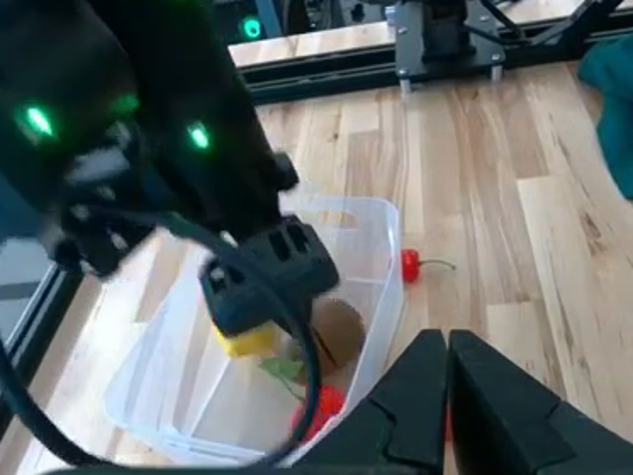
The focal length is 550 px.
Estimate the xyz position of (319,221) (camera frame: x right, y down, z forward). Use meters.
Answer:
(0.005, -0.015, 0.524)

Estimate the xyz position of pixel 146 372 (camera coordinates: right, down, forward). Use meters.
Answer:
(-0.130, 0.106, 0.450)

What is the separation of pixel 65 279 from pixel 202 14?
410 millimetres

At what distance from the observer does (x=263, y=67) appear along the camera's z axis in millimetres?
752

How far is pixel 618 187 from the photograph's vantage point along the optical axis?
0.456m

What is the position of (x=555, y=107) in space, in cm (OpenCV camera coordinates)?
(25.7, -14.1, 56.5)

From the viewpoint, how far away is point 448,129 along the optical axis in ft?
1.912

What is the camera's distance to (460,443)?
87 millimetres

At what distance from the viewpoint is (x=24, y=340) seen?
0.492 metres

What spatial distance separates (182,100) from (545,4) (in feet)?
2.026

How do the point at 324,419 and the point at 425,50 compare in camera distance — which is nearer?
the point at 324,419

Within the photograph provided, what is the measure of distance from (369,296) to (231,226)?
8.37 inches

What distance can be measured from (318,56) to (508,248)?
1.366 ft

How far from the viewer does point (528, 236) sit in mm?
445

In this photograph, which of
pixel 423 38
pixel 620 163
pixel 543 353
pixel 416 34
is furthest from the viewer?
pixel 416 34

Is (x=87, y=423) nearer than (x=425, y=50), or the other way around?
(x=87, y=423)

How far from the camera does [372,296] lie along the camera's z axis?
0.446 meters

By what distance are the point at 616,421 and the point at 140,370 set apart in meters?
0.353

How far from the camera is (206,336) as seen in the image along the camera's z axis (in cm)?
45.9

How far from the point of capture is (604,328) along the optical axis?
1.192ft

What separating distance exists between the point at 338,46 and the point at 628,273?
0.512m

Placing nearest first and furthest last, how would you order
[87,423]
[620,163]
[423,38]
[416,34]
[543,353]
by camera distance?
[543,353] → [87,423] → [620,163] → [423,38] → [416,34]
